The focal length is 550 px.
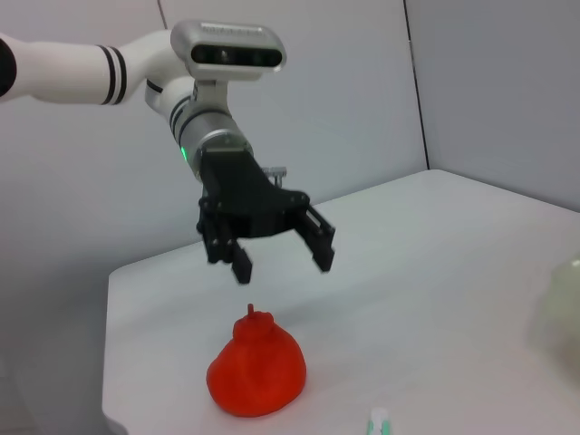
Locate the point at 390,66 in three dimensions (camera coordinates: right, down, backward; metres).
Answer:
(0.161, -0.260, -0.942)

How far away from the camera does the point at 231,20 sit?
83.5 cm

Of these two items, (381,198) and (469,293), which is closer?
(469,293)

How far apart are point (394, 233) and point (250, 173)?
360 mm

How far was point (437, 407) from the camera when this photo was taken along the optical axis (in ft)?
1.383

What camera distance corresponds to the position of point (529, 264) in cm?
59.7

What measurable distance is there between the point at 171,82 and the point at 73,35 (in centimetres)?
31.6

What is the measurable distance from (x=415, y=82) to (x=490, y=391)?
0.658 meters

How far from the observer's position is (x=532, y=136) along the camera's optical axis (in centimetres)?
73.8

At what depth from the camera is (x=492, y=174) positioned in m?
0.850

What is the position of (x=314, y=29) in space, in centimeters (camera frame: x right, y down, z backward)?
(2.9, -30.3, -88.1)

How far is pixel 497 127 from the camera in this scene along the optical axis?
2.634 ft

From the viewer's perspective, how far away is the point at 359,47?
0.914 metres

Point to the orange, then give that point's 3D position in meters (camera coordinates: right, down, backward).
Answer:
[256,372], at (-0.032, 0.124, -0.445)

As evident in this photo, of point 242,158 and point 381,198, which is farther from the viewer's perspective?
point 381,198

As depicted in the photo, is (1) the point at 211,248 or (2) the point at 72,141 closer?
(1) the point at 211,248

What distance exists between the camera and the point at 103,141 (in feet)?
2.693

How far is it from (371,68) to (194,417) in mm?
659
